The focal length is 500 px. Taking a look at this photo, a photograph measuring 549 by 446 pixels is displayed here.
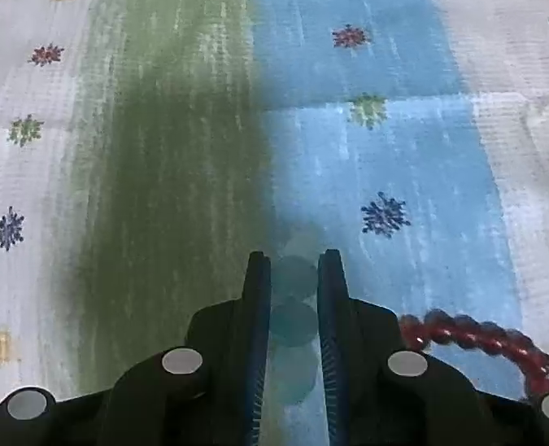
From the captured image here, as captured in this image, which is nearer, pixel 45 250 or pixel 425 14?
pixel 45 250

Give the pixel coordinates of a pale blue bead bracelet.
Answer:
(294, 327)

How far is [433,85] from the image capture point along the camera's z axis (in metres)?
0.260

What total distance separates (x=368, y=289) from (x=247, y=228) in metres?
0.062

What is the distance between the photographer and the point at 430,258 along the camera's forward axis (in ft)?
0.739

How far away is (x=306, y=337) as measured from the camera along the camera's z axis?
214 millimetres

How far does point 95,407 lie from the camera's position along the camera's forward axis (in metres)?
0.073

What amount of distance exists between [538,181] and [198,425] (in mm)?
226

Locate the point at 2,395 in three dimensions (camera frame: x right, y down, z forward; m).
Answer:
(-0.125, 0.084, 0.199)

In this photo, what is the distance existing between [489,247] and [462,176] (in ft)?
0.128

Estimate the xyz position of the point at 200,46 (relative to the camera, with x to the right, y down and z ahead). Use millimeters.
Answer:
(-44, -101, 275)

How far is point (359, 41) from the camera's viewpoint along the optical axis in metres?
0.275

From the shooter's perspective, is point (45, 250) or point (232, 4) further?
point (232, 4)

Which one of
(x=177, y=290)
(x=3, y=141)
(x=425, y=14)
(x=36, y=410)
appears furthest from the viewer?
(x=425, y=14)

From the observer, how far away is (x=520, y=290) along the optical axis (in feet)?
0.710

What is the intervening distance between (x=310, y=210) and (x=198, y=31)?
0.132 m

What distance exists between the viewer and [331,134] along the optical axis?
0.825 feet

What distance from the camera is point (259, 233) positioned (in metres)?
0.233
